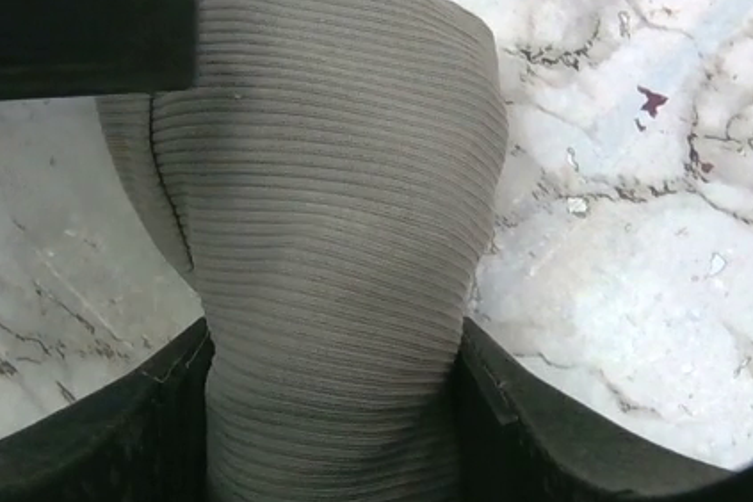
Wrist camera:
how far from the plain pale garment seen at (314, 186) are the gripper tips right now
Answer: roughly 1.8 in
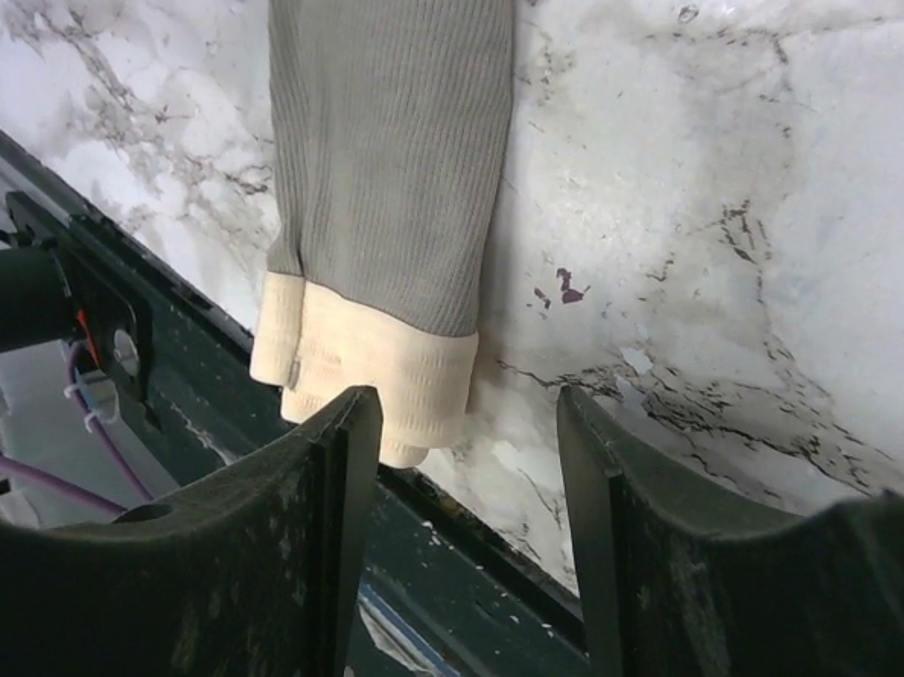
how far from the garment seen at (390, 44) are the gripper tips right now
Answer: roughly 3.6 in
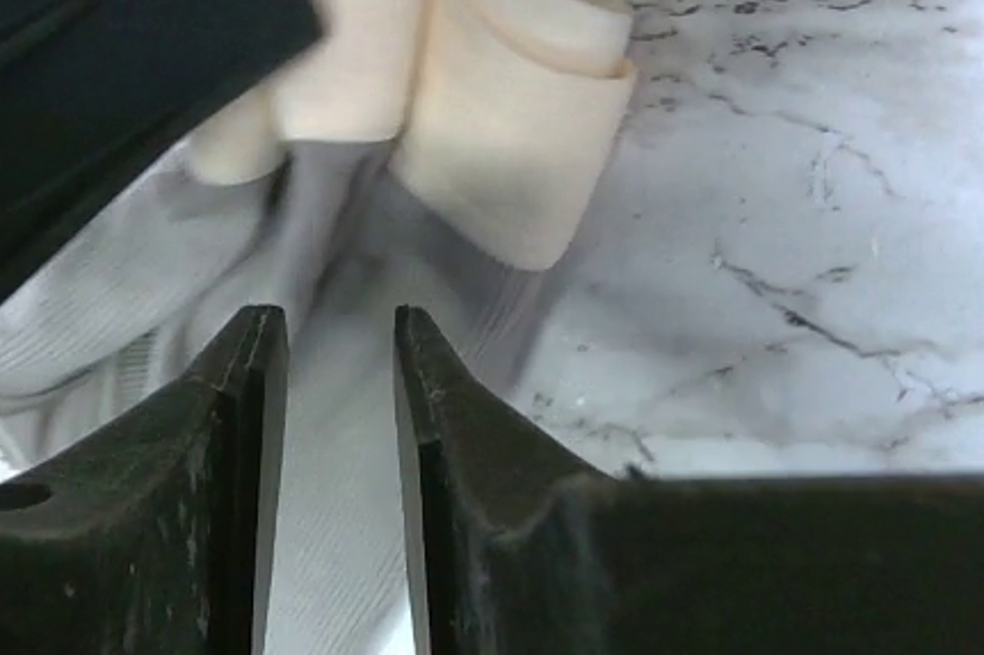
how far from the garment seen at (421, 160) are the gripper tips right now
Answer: roughly 1.3 in
